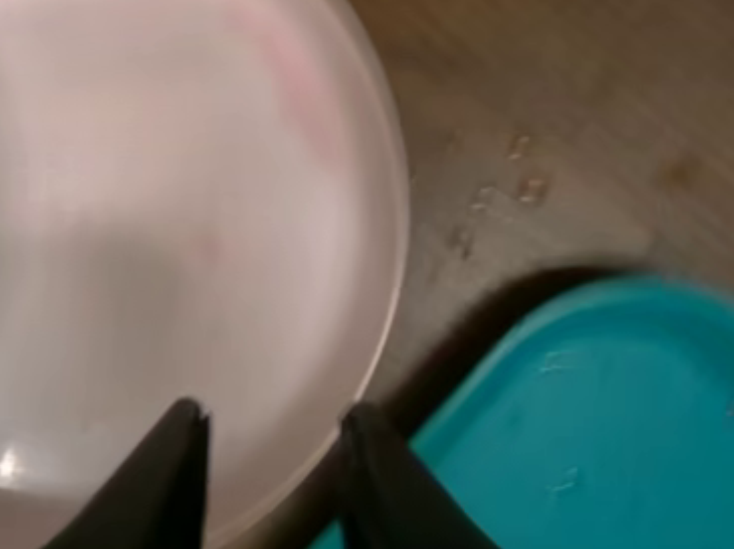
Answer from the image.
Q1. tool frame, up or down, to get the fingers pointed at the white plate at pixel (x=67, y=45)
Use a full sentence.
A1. In the end effector's frame, pointing straight at the white plate at pixel (x=67, y=45) requires the gripper to move up.

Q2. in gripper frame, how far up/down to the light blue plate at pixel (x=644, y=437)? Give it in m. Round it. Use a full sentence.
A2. The gripper's vertical error to the light blue plate at pixel (x=644, y=437), expressed in its own frame, is 0.06 m down.

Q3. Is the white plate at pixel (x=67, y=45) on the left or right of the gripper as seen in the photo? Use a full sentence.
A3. To line up with the white plate at pixel (x=67, y=45), the gripper must shift left.

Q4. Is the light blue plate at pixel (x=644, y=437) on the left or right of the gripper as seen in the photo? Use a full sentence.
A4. To line up with the light blue plate at pixel (x=644, y=437), the gripper must shift right.

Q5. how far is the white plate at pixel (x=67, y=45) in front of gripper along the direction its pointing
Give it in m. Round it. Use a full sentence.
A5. Along where the gripper points, the separation between its tips and the white plate at pixel (x=67, y=45) is 0.11 m.

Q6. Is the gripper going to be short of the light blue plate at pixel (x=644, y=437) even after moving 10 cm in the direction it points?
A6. No.

